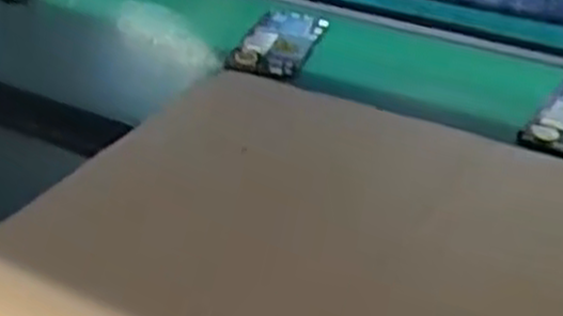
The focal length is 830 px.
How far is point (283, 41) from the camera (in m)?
0.76
